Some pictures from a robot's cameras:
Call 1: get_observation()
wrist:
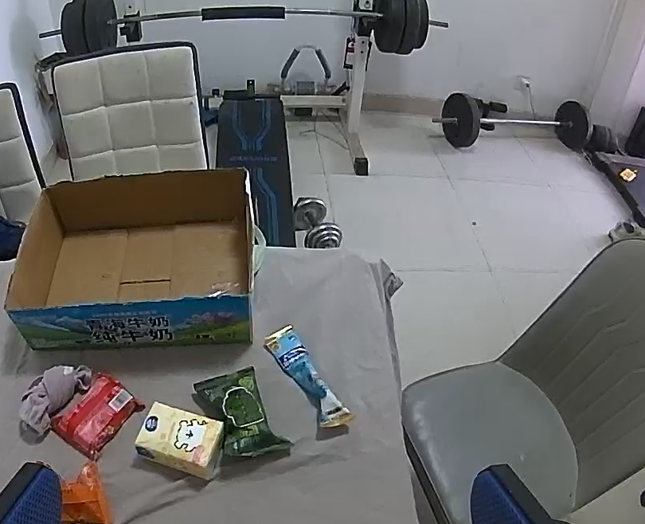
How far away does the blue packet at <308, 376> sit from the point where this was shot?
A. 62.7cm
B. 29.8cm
A. 62.7cm
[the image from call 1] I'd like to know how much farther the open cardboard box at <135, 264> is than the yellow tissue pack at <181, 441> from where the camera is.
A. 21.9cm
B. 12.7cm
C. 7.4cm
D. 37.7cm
A. 21.9cm
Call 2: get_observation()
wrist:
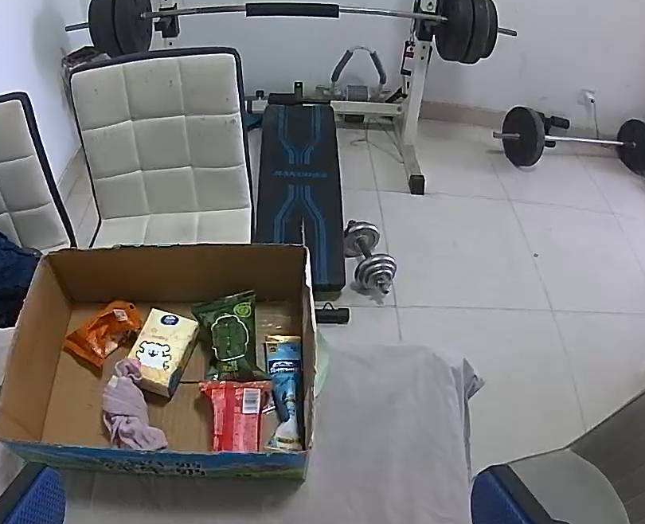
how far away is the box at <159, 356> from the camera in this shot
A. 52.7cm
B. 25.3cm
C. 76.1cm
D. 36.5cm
A. 52.7cm
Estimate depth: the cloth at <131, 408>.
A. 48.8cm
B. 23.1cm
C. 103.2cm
A. 48.8cm
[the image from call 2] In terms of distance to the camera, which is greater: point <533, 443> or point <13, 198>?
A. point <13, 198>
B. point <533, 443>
B. point <533, 443>
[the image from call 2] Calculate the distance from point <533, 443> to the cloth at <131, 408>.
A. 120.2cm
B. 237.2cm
A. 120.2cm
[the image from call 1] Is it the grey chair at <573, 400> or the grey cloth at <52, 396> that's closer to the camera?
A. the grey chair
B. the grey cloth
B. the grey cloth
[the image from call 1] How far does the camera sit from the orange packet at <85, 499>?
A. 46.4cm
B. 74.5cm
A. 46.4cm
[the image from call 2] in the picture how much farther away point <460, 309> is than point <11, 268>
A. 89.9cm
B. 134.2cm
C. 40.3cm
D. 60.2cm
D. 60.2cm
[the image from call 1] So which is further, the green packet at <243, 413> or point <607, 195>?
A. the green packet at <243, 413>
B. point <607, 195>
B. point <607, 195>
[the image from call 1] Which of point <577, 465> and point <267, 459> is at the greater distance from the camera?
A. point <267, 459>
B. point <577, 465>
B. point <577, 465>
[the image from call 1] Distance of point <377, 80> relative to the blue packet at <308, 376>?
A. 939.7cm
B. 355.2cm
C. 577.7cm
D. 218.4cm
D. 218.4cm
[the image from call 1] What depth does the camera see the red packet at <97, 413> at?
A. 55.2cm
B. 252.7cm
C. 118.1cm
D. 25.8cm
A. 55.2cm
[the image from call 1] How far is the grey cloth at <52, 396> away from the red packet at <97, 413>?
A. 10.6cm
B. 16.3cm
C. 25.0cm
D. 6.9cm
D. 6.9cm
